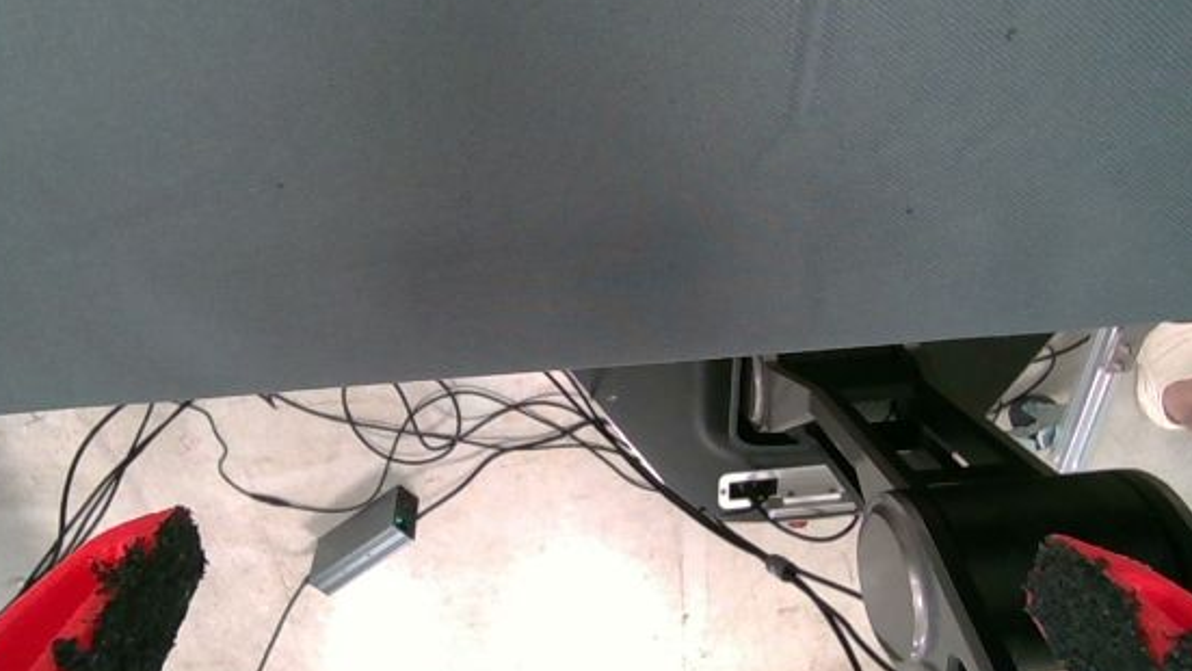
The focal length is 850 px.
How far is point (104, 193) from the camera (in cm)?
20.5
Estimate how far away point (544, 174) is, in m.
0.207
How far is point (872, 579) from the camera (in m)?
0.584
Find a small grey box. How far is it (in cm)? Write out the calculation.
Location: (364, 540)
Edges: (310, 575), (416, 504)
Apparent span = √((416 − 310)² + (575 − 504)²) = 128 px
Real span ≈ 22.9 cm
Distance = focal length × real span / apparent span = 850 × 22.9 / 128 = 152.1 cm
